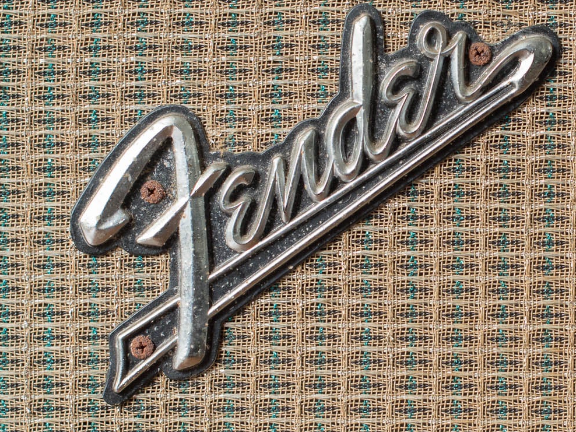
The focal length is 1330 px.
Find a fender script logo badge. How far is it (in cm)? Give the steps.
Pixel: (286, 180)
Endpoints: (112, 334), (545, 29)
Size in the image = sqrt((545 - 112)^2 + (334 - 29)^2) = 530 px
True size ≈ 12.4 cm
Distance = focal length * true size / size in the image = 1330 * 12.4 / 530 = 31.1 cm
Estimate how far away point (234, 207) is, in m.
0.31
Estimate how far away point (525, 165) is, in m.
0.31
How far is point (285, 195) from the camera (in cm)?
30.9
